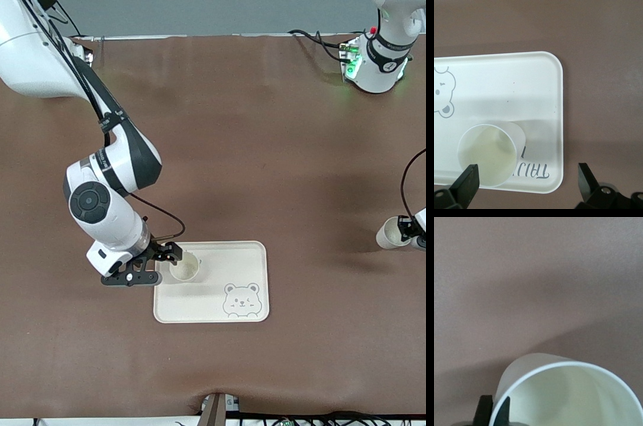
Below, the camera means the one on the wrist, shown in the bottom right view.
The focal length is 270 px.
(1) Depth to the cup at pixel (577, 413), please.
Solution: It's about 0.188m away.
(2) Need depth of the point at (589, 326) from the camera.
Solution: The camera is 0.243m from the point at (589, 326).
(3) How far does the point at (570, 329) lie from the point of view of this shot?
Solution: The point at (570, 329) sits about 0.240m away.
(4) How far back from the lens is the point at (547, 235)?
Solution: Its depth is about 0.230m.
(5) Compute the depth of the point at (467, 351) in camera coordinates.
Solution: About 0.226m from the camera.
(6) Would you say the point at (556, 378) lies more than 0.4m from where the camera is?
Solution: No.
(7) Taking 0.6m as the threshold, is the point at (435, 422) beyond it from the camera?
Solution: No.
